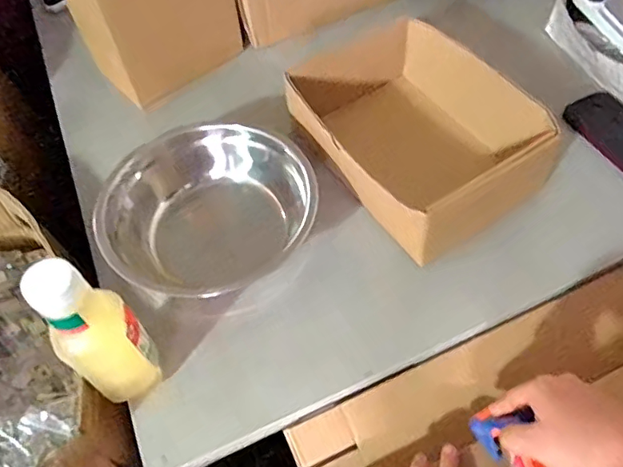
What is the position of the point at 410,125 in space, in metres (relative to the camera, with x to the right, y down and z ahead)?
(0.137, -0.148, 0.722)

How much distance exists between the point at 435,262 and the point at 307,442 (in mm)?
284

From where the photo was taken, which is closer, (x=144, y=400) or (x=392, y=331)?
(x=144, y=400)

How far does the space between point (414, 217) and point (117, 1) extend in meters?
0.48

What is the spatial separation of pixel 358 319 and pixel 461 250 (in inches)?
6.41

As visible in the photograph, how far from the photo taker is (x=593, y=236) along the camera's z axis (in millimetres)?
649

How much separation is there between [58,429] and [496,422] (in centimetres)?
42.6

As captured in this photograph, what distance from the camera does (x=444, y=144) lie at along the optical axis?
0.70 meters

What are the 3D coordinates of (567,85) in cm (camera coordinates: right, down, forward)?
(41.9, -24.3, 85.1)

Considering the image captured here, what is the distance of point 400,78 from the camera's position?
0.80 meters

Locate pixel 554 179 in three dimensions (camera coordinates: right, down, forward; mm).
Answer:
(313, -69, 669)

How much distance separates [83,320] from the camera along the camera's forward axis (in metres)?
0.43

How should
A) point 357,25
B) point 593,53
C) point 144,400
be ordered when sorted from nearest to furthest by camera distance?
point 144,400, point 593,53, point 357,25

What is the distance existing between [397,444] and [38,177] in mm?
744

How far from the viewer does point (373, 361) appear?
69.4 cm

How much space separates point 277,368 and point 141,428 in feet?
0.58

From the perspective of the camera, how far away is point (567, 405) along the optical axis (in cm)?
39.2

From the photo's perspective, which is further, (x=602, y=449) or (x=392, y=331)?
(x=392, y=331)

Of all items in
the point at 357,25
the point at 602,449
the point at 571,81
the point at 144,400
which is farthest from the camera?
the point at 357,25

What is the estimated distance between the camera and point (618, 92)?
28.84 inches

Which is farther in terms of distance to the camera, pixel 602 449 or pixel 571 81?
pixel 571 81

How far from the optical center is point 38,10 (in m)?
1.01

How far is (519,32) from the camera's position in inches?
33.98
